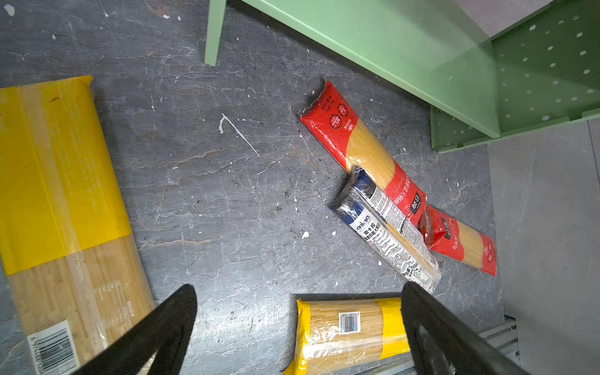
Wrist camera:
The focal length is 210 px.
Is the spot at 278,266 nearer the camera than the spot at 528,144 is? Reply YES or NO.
YES
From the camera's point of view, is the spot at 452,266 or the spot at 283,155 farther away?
spot at 452,266
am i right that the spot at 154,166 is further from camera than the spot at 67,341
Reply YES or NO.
YES
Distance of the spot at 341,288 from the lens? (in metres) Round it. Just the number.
0.33
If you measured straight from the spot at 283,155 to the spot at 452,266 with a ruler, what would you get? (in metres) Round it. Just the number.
0.46
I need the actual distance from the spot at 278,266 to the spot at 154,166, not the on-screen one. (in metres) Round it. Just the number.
0.19
